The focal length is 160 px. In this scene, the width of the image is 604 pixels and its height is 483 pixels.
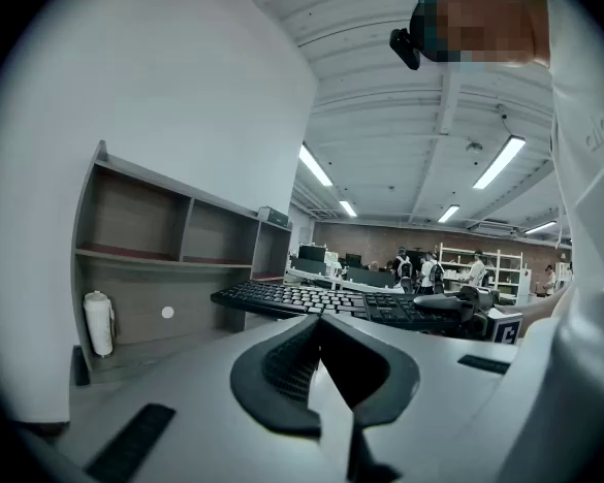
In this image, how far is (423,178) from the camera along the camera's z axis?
219.1 cm

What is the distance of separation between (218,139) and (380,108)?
1.914 m

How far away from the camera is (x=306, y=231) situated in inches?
184.10

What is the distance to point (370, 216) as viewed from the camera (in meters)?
4.165

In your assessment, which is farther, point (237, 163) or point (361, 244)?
point (361, 244)

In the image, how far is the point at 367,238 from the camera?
4.104 meters

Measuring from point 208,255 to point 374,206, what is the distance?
4.157m

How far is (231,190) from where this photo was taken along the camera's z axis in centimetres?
50.7

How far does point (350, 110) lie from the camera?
1.490 meters

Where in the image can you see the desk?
(149,350)

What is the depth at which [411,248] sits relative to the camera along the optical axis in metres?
3.608

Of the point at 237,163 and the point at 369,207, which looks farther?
the point at 369,207

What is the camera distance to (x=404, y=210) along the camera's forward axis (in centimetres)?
353.9

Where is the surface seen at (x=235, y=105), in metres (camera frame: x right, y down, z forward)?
(-0.239, -0.473, 0.425)

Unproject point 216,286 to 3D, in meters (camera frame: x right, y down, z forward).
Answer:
(-0.298, 0.155, 0.498)

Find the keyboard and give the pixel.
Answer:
(322,301)

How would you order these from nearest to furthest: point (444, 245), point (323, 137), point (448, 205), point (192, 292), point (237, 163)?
point (192, 292), point (237, 163), point (323, 137), point (448, 205), point (444, 245)

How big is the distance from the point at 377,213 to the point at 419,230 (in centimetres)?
130.2

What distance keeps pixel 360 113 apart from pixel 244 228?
1974 millimetres
